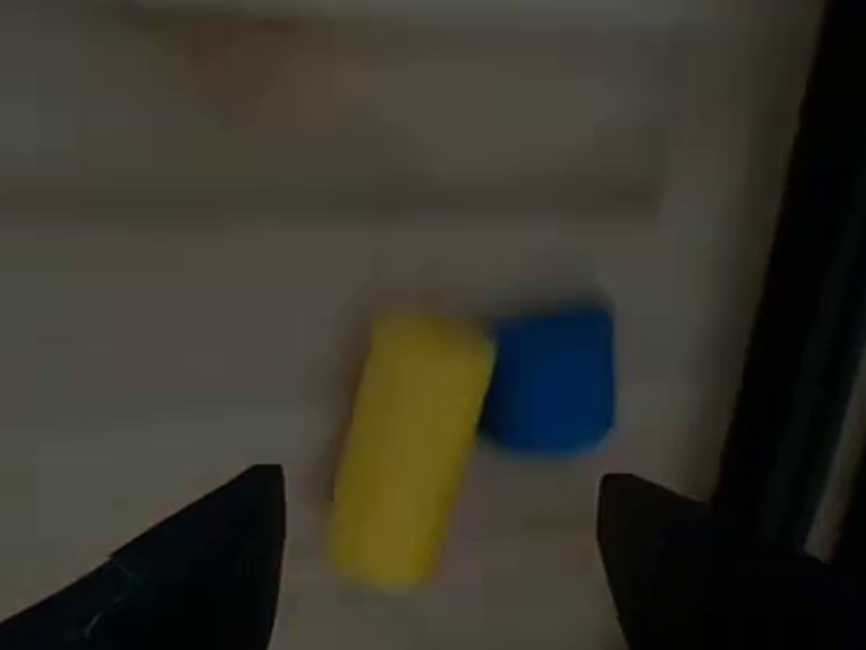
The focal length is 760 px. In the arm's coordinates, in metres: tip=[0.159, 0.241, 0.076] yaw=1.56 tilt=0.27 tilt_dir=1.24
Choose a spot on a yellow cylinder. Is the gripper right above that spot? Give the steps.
Yellow cylinder: at (430, 360)
Where the gripper would land: (333, 297)
Offset right in the image: about 0.017 m
Offset up in the image: about -0.009 m
Image right, in the arm's axes = (cos(yaw), sin(yaw)) = (cos(1.56), sin(1.56)) = (0.011, 1.000)
Image up, in the arm's axes = (-sin(yaw), cos(yaw)) = (-1.000, 0.011)
Move = offset right * image right + offset up * image up = 0.017 * (0.011, 1.000) + (-0.009) * (-1.000, 0.011) = (0.009, 0.017) m
Goal = tip + move = (0.159, 0.241) + (0.009, 0.017) = (0.168, 0.258) m
Length of the move = sqrt(0.009^2 + 0.017^2) = 0.019 m
Lined up (within 0.02 m)? 0.019 < 0.02, so yes
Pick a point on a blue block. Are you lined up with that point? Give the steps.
Blue block: at (549, 400)
Where the gripper would land: (333, 297)
Offset right in the image: about 0.050 m
Offset up in the image: about -0.025 m
Image right, in the arm's axes = (cos(yaw), sin(yaw)) = (cos(1.56), sin(1.56)) = (0.011, 1.000)
Image up, in the arm's axes = (-sin(yaw), cos(yaw)) = (-1.000, 0.011)
Move = offset right * image right + offset up * image up = 0.050 * (0.011, 1.000) + (-0.025) * (-1.000, 0.011) = (0.026, 0.050) m
Goal = tip + move = (0.159, 0.241) + (0.026, 0.050) = (0.185, 0.291) m
Length of the move = sqrt(0.026^2 + 0.050^2) = 0.056 m
Lined up (within 0.02 m)? 0.056 >= 0.02, so no
